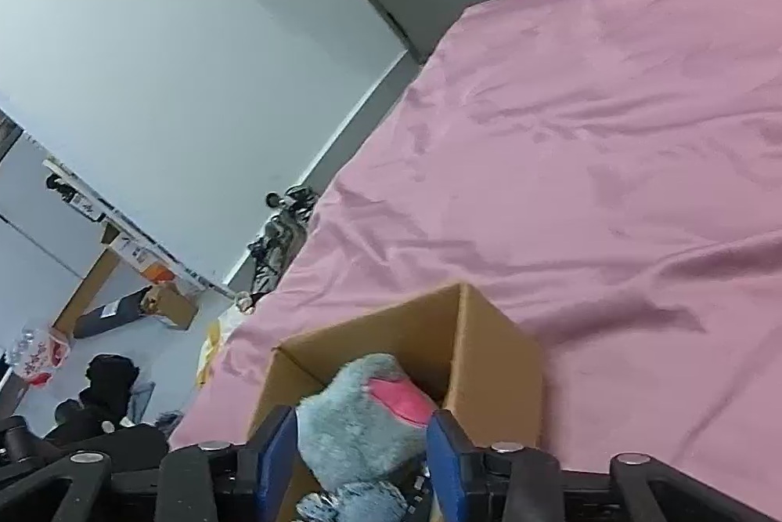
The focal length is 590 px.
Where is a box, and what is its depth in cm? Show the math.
Pixel: (163, 302)
Edges: (146, 293), (194, 316)
Span in pixels = sqrt((194 - 146)^2 + (316 - 293)^2) = 53 px
True span ≈ 15.8 cm
Distance from the camera = focal length * true span / span in pixels = 590 * 15.8 / 53 = 175.9 cm
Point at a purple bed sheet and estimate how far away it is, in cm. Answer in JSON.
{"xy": [706, 182], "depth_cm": 32.2}
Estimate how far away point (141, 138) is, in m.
1.350
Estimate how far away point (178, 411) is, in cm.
144.6
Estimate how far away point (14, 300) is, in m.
2.238
